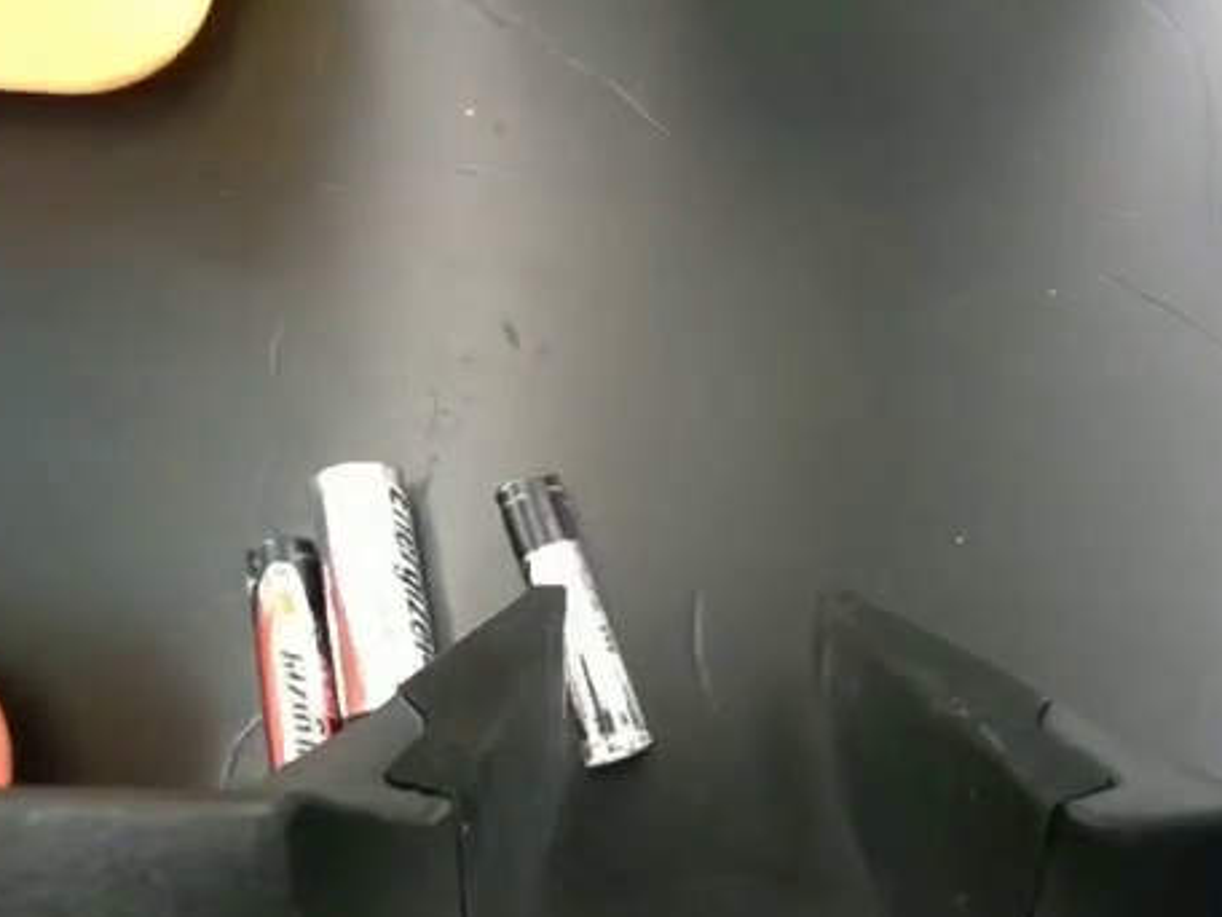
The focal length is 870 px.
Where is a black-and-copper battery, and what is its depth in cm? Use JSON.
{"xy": [537, 510], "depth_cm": 14.6}
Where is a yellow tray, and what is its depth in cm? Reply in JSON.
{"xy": [49, 41], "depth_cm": 15.8}
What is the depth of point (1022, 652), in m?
0.145
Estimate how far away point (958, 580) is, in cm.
14.9
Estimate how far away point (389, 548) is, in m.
0.139
